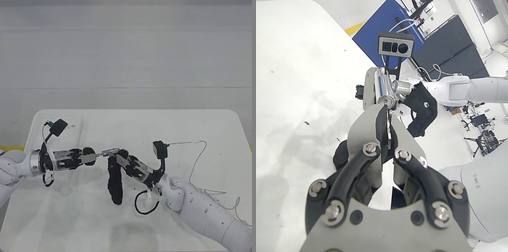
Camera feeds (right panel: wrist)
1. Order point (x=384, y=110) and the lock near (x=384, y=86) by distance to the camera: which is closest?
It looks like point (x=384, y=110) is nearer.
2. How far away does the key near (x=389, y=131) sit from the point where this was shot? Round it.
The key near (x=389, y=131) sits about 5 inches away.
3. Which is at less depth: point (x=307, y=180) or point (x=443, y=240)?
The nearer one is point (x=443, y=240).
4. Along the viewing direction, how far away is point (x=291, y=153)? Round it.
I'd estimate 11 inches.
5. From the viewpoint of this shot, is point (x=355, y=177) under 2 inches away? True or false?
False.
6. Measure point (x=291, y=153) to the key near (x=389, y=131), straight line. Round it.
Roughly 9 inches in a straight line.
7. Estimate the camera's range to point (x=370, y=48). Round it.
Roughly 44 inches.
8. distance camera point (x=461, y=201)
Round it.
Depth: 3 inches.
